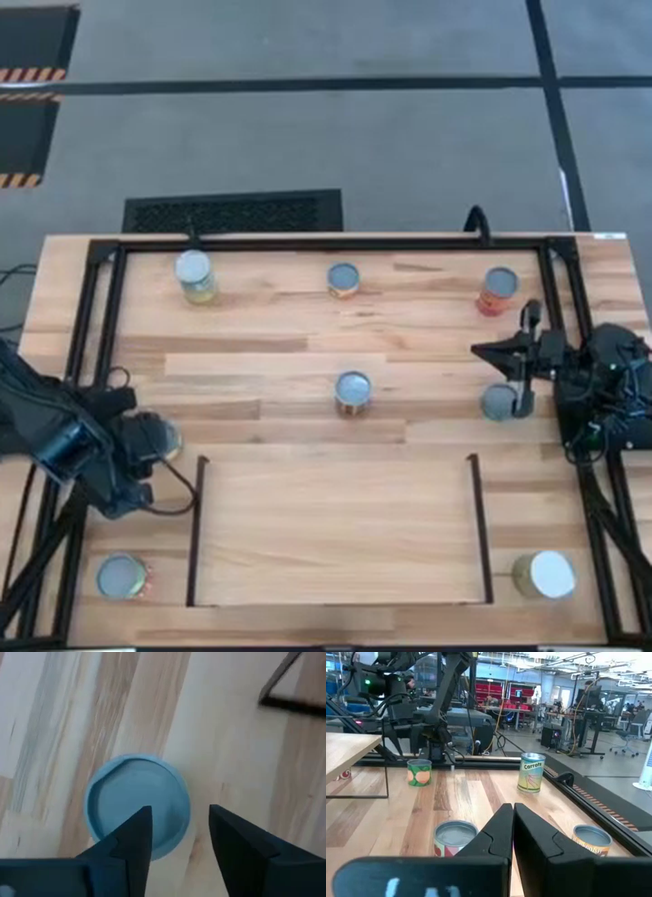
Distance of the silver-topped can located at column 136, row 787 from the lens? [millimetres] Number only. -> 146
How far off is the point at column 3, row 673 from whoever took this picture? [millimetres] Number only. -> 228
Measure the straight-line distance from the point at column 23, row 748 to the silver-topped can located at column 136, row 787. [millimetres] Number only. -> 152
Compute the depth of the point at column 180, row 862 in camera coordinates. [millimetres] Number only. -> 200
please estimate depth for the point at column 61, row 775
[millimetres] Number only. -> 217
